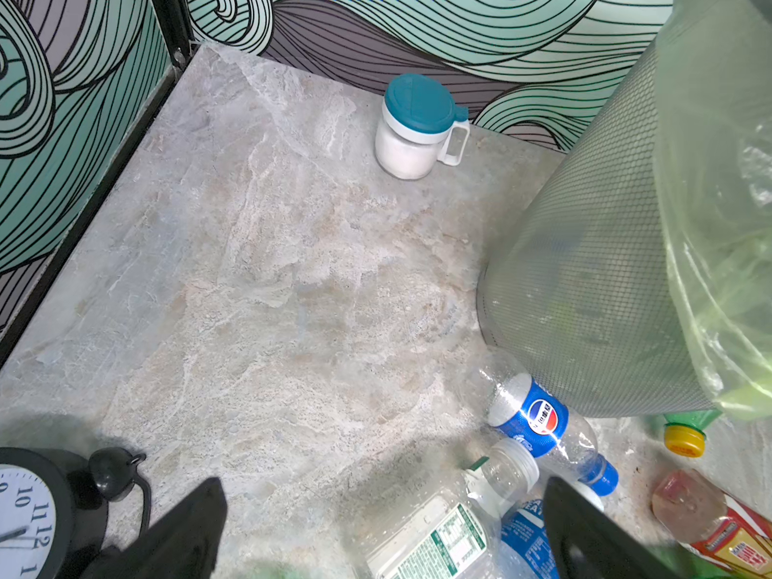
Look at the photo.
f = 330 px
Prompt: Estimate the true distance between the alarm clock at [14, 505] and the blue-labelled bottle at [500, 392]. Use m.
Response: 0.347 m

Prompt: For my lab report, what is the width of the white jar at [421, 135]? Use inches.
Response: 4.4 in

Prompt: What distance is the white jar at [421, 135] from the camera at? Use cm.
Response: 37.0 cm

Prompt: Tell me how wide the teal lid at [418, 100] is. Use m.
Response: 0.084 m

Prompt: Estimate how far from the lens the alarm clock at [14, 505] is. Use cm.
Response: 20.7 cm

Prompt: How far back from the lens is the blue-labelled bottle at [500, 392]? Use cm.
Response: 28.8 cm

